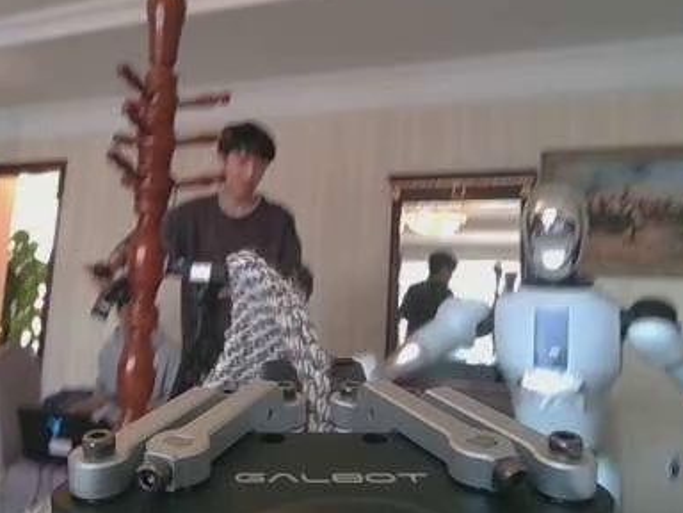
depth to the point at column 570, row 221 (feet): 5.4
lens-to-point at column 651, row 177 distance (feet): 10.9
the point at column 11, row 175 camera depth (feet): 15.9
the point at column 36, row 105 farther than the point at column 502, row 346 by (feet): 10.1
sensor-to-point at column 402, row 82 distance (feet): 12.6
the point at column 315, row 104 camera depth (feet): 13.2
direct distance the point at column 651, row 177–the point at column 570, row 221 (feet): 6.3
